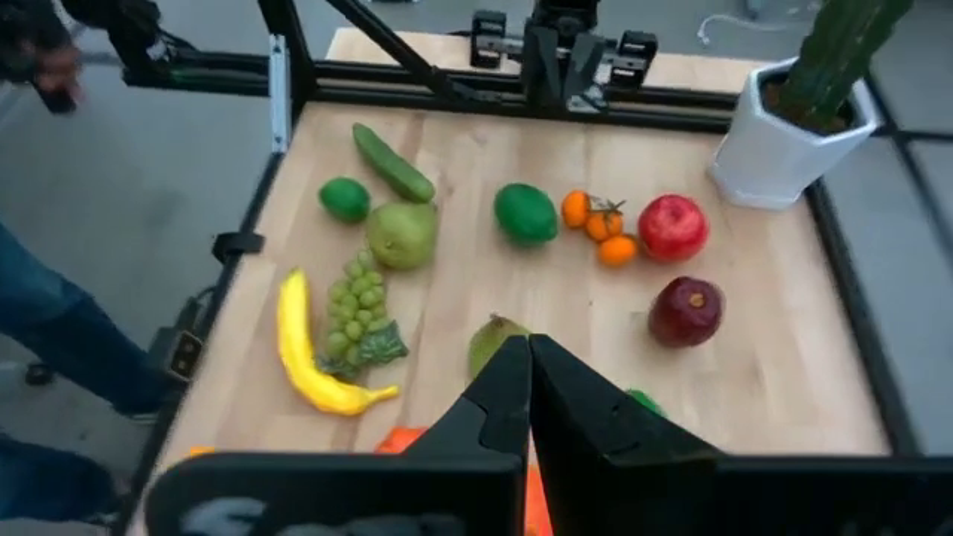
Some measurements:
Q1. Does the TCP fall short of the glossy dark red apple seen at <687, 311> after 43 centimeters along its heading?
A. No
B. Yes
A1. A

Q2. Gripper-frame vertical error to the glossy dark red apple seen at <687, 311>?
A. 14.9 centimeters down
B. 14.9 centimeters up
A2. A

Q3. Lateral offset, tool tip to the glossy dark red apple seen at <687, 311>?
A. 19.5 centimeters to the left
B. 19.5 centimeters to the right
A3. B

